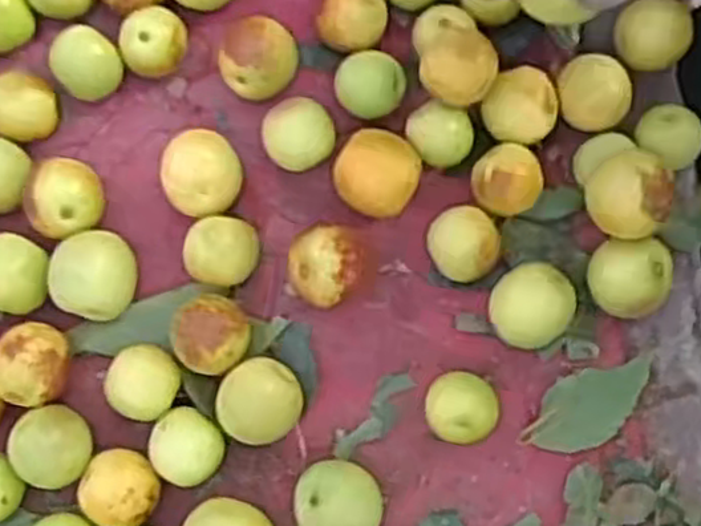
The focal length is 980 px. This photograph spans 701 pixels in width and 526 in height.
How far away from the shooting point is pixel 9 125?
430 mm

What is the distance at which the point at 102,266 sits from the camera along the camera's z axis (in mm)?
411

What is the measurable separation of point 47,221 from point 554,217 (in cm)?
22.1

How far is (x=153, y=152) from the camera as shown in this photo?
0.446 meters

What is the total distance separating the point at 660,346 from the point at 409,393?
0.113m

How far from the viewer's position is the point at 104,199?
426mm

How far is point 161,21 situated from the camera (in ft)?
1.414

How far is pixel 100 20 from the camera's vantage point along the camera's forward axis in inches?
17.64

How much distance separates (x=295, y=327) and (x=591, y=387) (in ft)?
0.427

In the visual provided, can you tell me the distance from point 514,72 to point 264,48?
108mm

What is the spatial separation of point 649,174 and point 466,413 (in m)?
0.119

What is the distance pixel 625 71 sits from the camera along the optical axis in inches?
16.74

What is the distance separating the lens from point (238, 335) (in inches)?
15.95

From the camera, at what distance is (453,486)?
16.47 inches

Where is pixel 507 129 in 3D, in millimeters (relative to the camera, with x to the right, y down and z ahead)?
(68, -58, 423)

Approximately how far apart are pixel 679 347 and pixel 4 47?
33.2 cm

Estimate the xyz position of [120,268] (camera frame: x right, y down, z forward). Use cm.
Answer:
(-9.8, 0.3, 41.6)

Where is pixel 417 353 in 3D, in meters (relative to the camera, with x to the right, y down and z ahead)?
(0.029, 0.040, 0.430)
